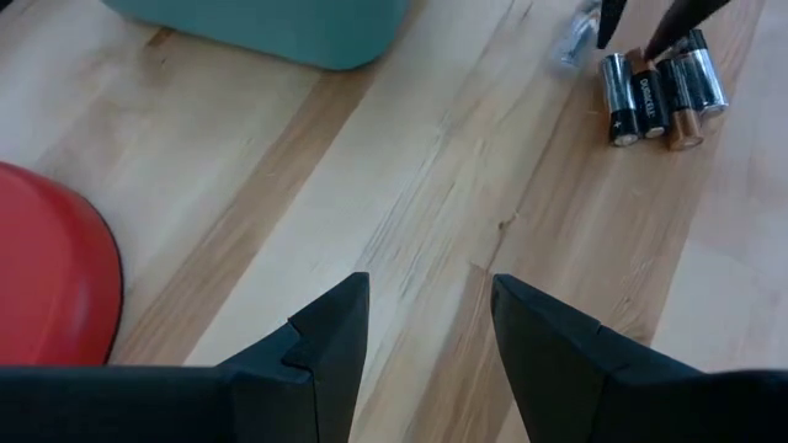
### Would lifting the black-and-silver battery near [691, 49] straight up in the picture leave it on the right side of the image?
yes

### A vertical line starts at the photo's centre and slides sideways. To reach a side edge without ever crossing the black-and-silver battery near [691, 49], which way should it slide, left or right?
left

